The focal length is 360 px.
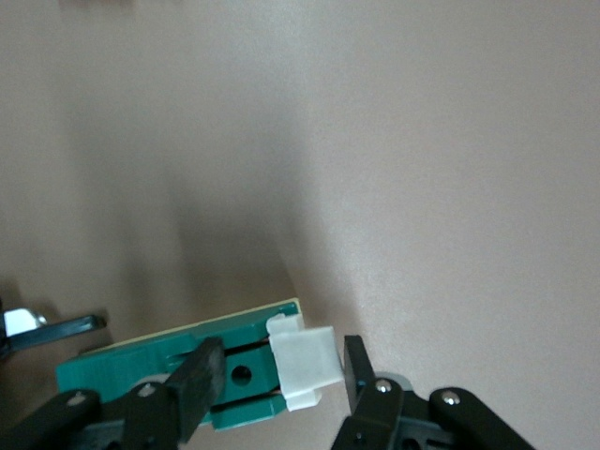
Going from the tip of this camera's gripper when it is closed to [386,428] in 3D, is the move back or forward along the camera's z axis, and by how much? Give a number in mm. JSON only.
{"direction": "back", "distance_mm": 74}

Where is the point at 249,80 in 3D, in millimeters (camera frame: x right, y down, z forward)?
(-31, -87, 214)

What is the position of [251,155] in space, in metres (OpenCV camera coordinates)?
(-0.029, -0.041, 0.210)

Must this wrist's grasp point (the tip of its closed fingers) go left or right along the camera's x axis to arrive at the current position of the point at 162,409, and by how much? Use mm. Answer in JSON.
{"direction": "left", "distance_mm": 30}

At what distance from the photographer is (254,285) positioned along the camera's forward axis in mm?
203

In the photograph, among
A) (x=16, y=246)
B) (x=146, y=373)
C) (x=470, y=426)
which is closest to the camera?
(x=470, y=426)

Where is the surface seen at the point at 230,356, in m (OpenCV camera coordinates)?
(-0.031, 0.056, 0.155)

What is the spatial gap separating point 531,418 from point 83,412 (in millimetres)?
219

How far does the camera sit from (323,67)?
0.215 metres

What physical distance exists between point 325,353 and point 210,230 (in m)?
0.097

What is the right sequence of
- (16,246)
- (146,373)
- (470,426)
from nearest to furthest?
(470,426) < (146,373) < (16,246)

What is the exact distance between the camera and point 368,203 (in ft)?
0.683

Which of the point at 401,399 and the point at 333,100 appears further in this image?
the point at 333,100

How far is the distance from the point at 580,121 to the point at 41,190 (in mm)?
318

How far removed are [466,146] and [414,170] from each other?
3.4 cm

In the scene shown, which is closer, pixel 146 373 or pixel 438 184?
pixel 146 373

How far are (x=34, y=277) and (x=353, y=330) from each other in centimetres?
18.1

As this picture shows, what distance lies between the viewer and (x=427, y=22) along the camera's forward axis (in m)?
0.219

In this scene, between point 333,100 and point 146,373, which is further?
point 333,100

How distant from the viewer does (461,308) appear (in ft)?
0.668

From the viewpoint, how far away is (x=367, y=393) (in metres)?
0.112

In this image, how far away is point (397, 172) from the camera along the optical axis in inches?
8.28

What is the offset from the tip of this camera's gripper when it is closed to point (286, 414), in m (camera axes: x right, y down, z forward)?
(0.002, 0.043, 0.033)

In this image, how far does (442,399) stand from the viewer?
0.105m

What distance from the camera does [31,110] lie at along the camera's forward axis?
209 mm

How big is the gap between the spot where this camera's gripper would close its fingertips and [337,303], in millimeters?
52

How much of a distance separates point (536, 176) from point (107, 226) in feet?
0.820
